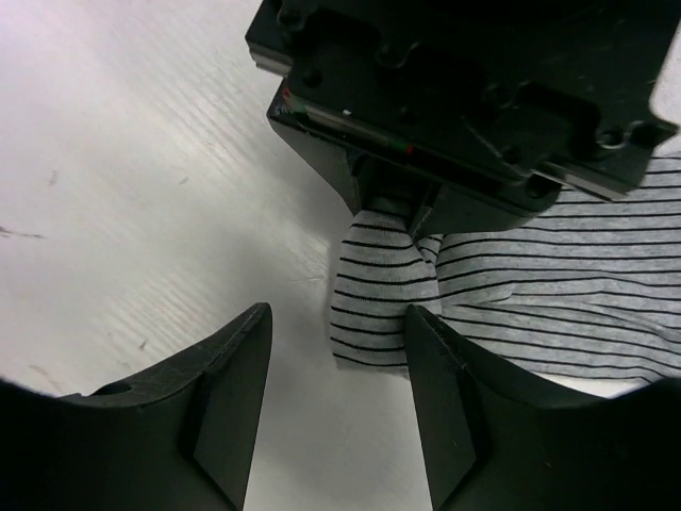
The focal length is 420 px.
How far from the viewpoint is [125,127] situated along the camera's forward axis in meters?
0.17

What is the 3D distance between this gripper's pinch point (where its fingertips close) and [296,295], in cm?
2.7

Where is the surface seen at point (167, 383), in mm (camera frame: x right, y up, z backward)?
(-32, -24, -77)

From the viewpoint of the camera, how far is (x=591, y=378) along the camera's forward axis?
18.2cm

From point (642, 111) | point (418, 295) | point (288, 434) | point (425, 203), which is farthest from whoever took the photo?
point (288, 434)

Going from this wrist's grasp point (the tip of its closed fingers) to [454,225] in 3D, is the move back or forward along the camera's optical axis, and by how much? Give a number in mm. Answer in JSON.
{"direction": "back", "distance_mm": 29}

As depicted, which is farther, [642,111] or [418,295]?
[418,295]

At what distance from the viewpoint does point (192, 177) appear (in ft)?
0.55

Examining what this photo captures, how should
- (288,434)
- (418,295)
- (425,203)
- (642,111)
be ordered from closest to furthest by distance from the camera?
(642,111), (425,203), (418,295), (288,434)

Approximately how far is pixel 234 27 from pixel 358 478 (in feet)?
0.64

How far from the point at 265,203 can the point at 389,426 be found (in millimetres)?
107

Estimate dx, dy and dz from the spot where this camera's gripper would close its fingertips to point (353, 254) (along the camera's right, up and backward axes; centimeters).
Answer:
(0.8, 1.8, -0.2)

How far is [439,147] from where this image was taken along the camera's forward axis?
0.249ft

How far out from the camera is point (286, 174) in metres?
0.17

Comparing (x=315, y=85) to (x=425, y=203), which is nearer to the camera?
(x=315, y=85)

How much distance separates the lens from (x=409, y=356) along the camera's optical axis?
13.3 cm

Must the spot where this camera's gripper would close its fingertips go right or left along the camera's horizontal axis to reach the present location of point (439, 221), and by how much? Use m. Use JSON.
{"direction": "right", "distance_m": 0.033}

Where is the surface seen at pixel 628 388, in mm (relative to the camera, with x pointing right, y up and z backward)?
(132, -61, -189)

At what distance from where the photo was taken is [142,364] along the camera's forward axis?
0.533 ft

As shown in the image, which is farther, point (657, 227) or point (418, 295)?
point (657, 227)

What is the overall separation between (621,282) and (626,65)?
14.3cm

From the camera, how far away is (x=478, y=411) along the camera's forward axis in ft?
0.22

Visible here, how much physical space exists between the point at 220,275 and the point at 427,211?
0.09 metres

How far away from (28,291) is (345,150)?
138 millimetres

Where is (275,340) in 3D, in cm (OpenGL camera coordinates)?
(-2.6, -3.5, -17.1)

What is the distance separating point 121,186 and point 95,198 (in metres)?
0.01

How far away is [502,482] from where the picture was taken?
0.206ft
